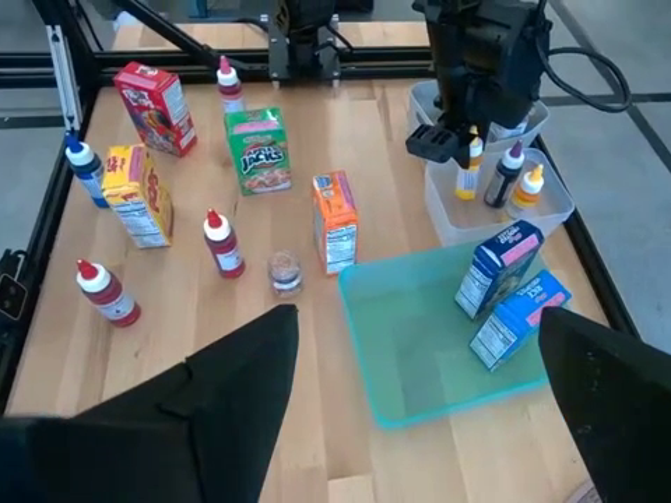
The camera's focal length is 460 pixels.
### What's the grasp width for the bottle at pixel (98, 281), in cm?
3.5 cm

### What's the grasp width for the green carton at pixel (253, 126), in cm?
7.2 cm

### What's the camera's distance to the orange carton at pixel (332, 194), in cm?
51.7 cm

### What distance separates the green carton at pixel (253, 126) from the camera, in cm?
57.1 cm

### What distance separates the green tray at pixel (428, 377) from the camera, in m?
0.535 m

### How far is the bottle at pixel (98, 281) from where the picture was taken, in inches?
18.5 in

